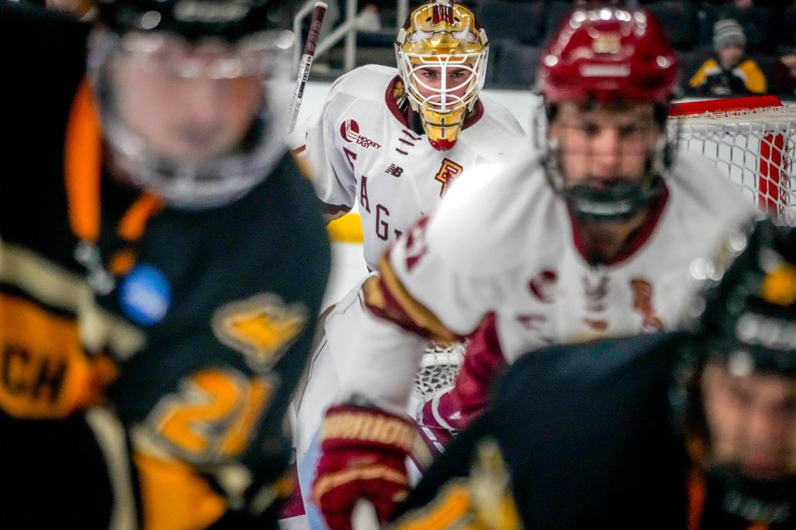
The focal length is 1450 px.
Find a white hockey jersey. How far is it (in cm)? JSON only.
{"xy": [541, 267], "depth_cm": 215.6}
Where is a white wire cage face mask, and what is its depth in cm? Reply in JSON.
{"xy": [193, 112], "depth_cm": 171.2}
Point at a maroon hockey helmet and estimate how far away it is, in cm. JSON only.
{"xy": [609, 59], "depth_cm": 205.8}
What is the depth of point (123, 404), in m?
1.83
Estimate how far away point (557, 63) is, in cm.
209.0
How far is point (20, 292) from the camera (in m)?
1.74
